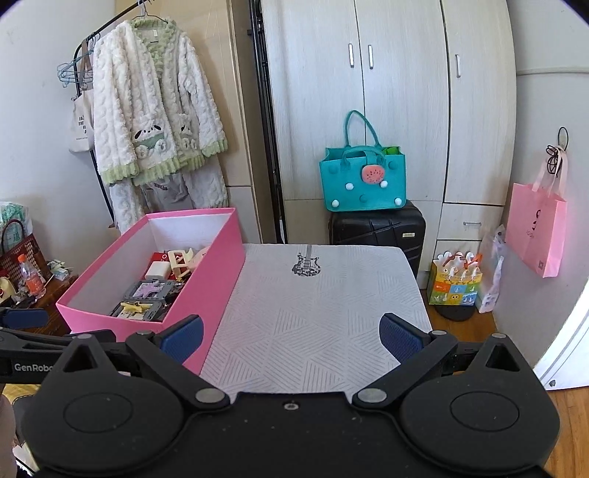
Operator: How far is the black suitcase at 377,230 from me, looking through this camera?
Robot: 93.5 centimetres.
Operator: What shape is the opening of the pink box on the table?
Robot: Rectangular
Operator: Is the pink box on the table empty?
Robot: No, there are several items inside it.
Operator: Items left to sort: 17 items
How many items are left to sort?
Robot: There are 17 items left to sort.
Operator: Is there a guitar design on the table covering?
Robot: Yes, a dark one.
Operator: depth from camera for the white robe at 151,118
Robot: 77.1 centimetres.
